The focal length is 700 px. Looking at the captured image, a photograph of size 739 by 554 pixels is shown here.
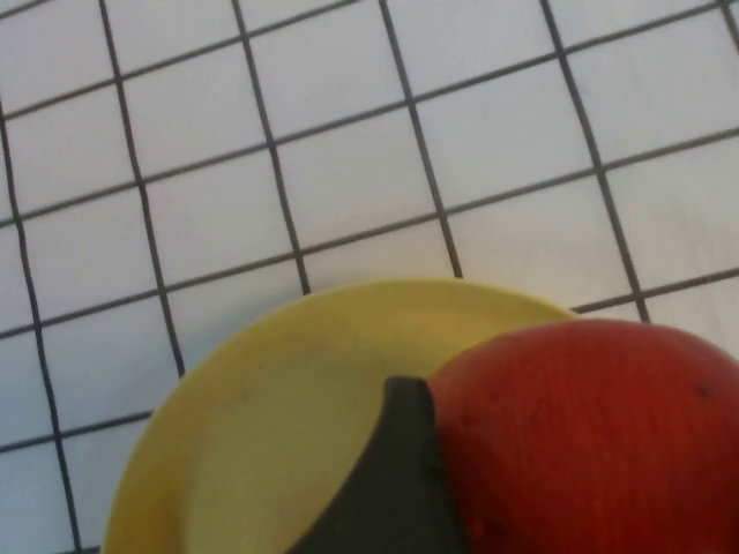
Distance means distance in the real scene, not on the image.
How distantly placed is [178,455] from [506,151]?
138mm

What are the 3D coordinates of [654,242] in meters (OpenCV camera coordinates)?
(0.084, -0.013, 0.204)

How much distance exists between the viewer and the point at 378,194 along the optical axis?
0.22 metres

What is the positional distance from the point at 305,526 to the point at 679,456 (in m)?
0.15

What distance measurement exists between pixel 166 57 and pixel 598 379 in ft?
0.67

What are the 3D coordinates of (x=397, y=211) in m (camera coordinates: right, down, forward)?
(0.010, -0.024, 0.222)

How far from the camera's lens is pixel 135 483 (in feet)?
0.69

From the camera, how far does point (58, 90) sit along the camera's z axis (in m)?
0.26

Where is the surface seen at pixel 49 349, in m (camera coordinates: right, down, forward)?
(-0.109, 0.022, 0.243)

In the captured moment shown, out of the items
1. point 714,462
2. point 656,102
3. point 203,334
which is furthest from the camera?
point 203,334

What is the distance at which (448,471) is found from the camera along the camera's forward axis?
9.6 centimetres

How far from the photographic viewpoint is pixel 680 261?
0.661 feet

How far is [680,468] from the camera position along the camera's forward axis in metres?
0.08

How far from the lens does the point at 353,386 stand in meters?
0.21

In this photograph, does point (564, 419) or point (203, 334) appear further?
point (203, 334)

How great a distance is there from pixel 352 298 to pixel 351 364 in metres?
0.02

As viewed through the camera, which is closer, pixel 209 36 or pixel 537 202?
pixel 537 202

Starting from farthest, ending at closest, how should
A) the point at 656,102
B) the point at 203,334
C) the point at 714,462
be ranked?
the point at 203,334 → the point at 656,102 → the point at 714,462

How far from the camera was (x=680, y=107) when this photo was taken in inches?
8.14

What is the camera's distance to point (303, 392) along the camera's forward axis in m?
0.22

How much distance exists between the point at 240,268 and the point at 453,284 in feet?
0.25

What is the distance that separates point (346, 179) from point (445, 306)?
0.182ft

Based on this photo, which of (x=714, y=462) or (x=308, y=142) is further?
(x=308, y=142)
